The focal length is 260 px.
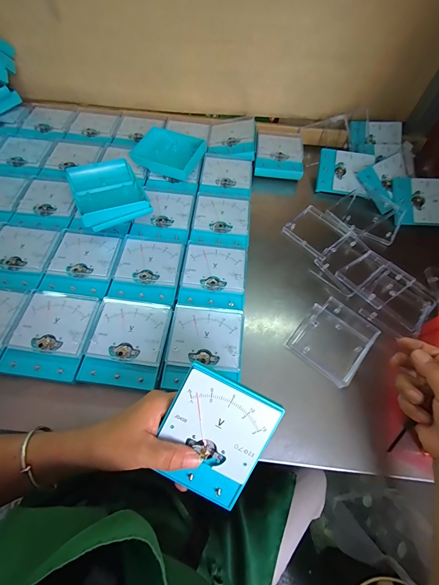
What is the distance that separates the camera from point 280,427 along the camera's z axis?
1.125 ft

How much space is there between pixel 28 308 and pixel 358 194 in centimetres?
60.3

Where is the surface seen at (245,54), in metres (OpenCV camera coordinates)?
(0.050, -0.458, 0.503)

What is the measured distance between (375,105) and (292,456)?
2.279 ft

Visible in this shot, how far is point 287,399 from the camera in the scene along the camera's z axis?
35.9 centimetres

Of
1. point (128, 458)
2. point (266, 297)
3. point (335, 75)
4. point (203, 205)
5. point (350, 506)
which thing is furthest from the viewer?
point (350, 506)

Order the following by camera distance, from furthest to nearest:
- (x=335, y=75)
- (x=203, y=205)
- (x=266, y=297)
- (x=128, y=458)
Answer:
1. (x=335, y=75)
2. (x=203, y=205)
3. (x=266, y=297)
4. (x=128, y=458)

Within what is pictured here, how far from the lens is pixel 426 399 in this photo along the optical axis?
0.936ft

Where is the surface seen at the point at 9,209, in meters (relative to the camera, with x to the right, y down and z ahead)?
(-0.362, -0.143, 0.452)

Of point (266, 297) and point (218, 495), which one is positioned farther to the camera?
point (266, 297)

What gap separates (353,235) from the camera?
0.48 m

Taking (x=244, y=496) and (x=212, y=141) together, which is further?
(x=212, y=141)

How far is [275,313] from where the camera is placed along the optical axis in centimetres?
41.3

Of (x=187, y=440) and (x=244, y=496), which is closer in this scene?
(x=187, y=440)

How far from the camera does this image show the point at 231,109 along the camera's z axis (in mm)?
584

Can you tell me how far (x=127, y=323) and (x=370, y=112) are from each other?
669 millimetres

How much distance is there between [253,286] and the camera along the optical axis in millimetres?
424

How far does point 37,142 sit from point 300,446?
2.363ft

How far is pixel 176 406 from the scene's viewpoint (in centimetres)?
24.8

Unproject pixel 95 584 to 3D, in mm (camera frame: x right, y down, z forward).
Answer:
(-94, 223, 200)

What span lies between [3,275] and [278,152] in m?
0.54

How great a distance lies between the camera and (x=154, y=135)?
20.68 inches

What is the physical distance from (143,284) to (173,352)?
11.7cm
